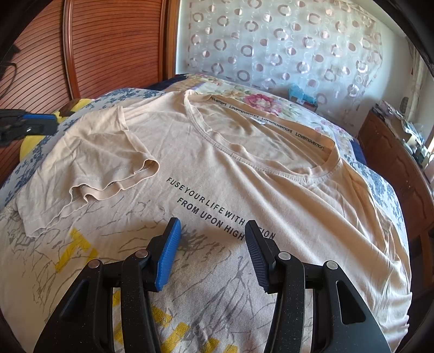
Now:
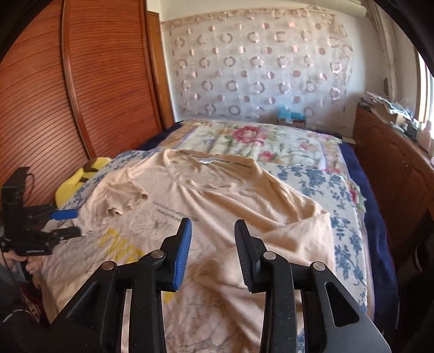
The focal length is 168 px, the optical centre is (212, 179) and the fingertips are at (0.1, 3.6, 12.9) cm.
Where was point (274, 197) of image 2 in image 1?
[358, 204]
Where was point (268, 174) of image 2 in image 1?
[350, 168]
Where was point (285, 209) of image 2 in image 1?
[370, 224]
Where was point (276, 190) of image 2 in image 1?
[361, 194]
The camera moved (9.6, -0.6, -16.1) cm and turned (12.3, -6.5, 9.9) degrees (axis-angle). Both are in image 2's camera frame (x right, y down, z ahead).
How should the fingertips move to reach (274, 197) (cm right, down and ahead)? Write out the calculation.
In image 1: (358, 204)
Lens distortion: too large to triangulate
Depth ~ 28.1 cm
Right of the camera ~ 10.9 cm
Down from the camera ~ 3.2 cm
Offset = (right, down, depth) - fingertips = (10.9, 3.2, 28.1) - (0.1, 3.6, 12.9) = (10.8, -0.4, 15.2) cm
Between the fingers? no
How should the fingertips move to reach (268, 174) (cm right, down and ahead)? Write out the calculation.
In image 1: (350, 168)
Lens distortion: too large to triangulate
Depth ~ 31.5 cm
Right of the camera ~ 10.8 cm
Down from the camera ~ -1.1 cm
Offset = (right, down, depth) - fingertips = (10.8, -1.1, 31.5) - (0.1, 3.6, 12.9) = (10.7, -4.7, 18.6) cm
Between the fingers? no
